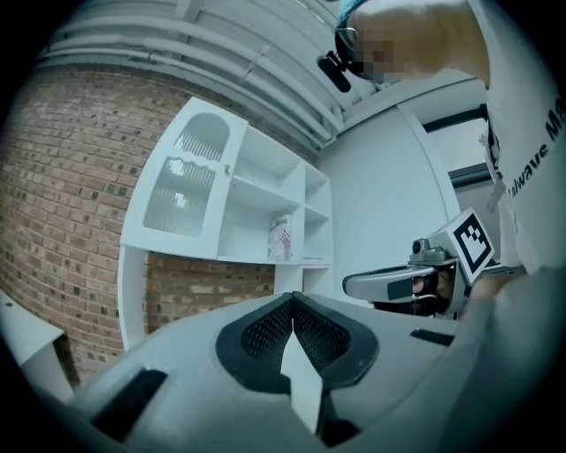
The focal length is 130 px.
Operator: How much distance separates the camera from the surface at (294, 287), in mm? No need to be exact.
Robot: 649 mm
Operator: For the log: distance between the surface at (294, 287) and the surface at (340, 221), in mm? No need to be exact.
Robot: 758 mm
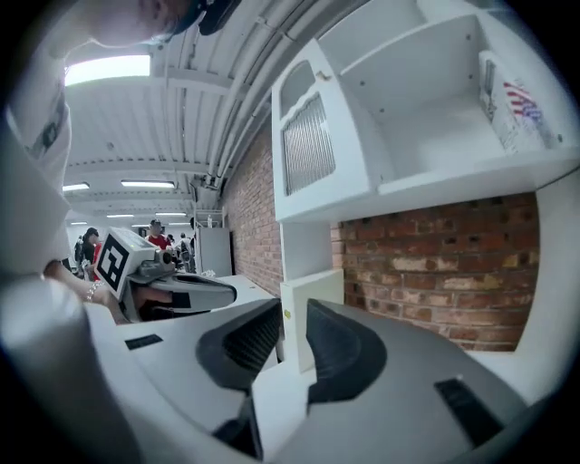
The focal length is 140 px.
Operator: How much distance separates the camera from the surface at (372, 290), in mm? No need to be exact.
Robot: 472 mm
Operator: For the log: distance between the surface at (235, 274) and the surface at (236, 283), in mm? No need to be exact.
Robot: 873 mm
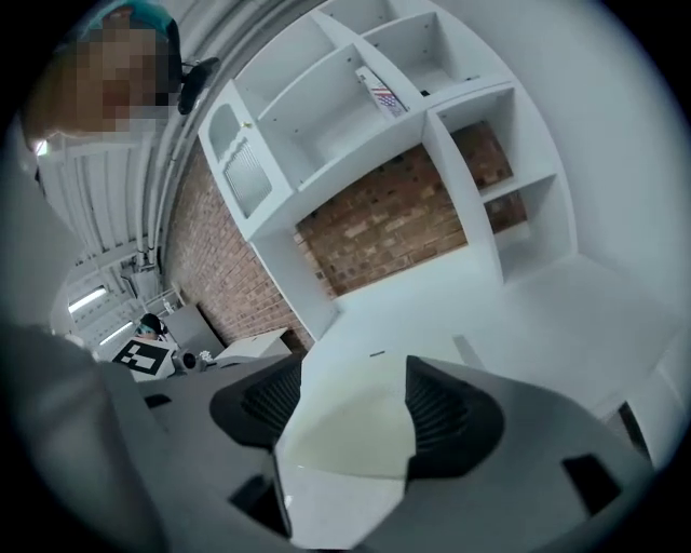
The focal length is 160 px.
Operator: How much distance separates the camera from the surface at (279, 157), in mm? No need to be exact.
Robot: 416 mm
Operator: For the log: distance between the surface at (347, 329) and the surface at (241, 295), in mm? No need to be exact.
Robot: 1116 mm
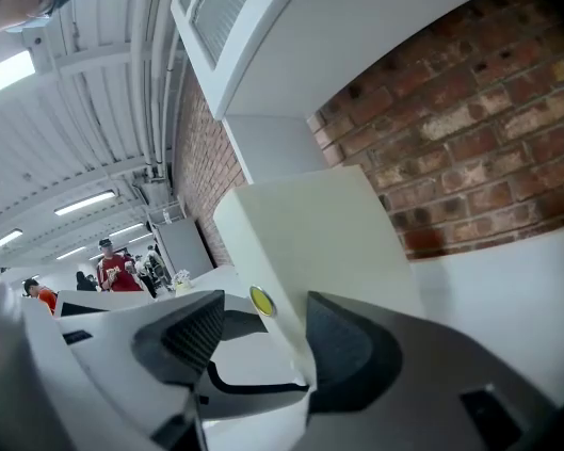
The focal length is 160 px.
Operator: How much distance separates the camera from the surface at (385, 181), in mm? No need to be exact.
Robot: 366 mm
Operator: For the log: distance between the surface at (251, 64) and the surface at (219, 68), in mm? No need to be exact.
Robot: 65 mm
